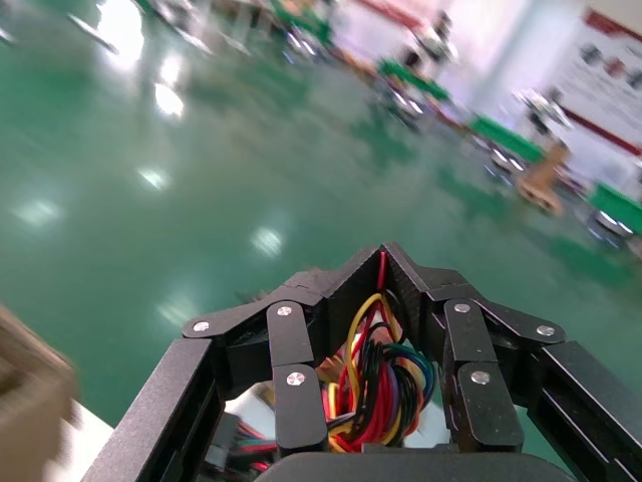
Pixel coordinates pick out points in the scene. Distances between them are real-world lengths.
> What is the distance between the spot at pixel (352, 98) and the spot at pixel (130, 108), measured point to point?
3.31 m.
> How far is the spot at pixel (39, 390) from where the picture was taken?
0.41 m.
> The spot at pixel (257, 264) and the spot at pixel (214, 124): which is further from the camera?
The spot at pixel (214, 124).
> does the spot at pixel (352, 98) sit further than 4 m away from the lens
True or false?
True.
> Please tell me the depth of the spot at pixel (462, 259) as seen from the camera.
3.16 m.
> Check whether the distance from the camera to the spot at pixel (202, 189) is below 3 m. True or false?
True.
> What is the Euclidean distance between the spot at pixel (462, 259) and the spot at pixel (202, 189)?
1.88 m.
